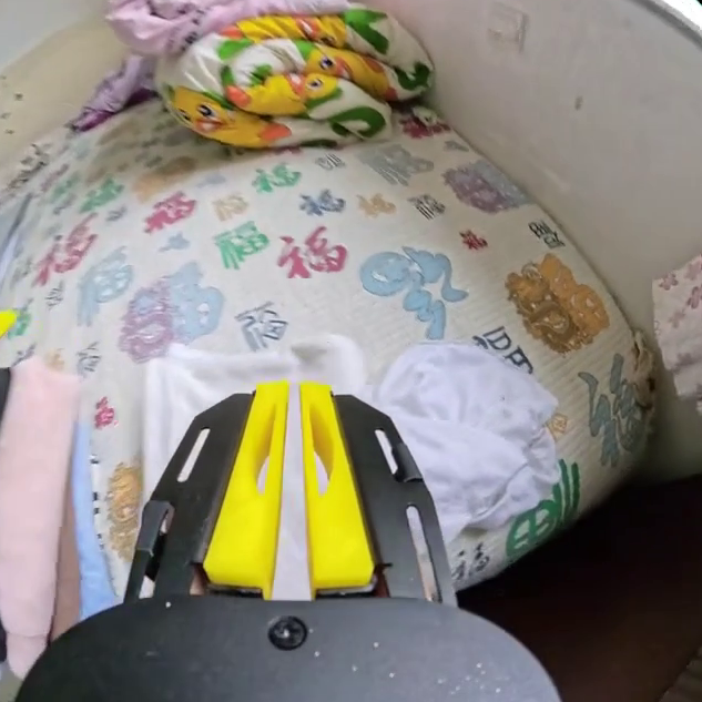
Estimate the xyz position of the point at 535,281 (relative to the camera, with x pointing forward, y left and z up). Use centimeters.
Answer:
(65.8, -42.3, 16.7)

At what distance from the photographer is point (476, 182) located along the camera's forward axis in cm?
82.7

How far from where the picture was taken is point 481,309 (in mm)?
617

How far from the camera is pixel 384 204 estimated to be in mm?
768

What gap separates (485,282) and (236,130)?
2.735ft

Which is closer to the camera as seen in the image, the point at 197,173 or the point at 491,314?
the point at 491,314

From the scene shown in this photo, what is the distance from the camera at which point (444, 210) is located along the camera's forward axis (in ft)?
2.496

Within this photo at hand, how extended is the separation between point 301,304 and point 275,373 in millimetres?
165

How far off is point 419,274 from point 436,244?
10.7cm

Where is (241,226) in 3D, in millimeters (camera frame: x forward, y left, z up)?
(738, 267, 323)

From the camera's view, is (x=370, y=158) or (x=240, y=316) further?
(x=370, y=158)

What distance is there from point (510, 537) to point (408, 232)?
0.657 m

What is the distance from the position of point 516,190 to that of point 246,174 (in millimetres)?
801

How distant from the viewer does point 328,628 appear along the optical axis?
40 mm

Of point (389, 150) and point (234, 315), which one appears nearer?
point (234, 315)

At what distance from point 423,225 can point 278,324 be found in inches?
16.67

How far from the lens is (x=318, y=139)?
3.001 feet

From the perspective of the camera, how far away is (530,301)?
63.1cm

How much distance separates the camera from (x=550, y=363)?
1.847 feet

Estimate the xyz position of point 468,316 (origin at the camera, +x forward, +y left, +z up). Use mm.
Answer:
(608, -233, 71)

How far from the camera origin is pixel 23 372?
31.0 cm
